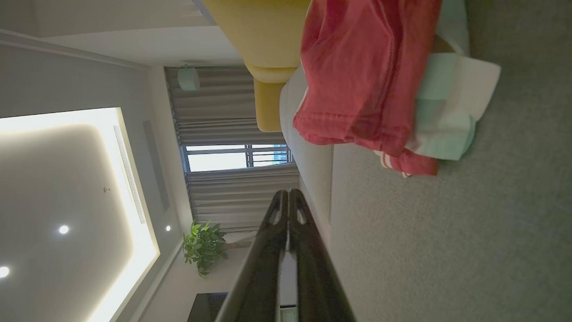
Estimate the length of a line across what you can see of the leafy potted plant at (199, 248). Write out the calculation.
True size ≈ 58.1 cm
Endpoints: (184, 250), (222, 247)
Size in the image = √((222 − 184)² + (250 − 247)²) = 38 px
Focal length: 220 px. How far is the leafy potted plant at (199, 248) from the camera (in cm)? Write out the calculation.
Depth = focal length × true size / size in the image = 220 × 58.1 / 38 = 336.4 cm
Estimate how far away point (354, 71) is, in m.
0.146
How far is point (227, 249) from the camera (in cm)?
360.9
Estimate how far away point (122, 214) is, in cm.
261.8
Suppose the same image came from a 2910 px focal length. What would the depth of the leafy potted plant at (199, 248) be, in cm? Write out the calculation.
Depth = focal length × true size / size in the image = 2910 × 58.1 / 38 = 4449.2 cm
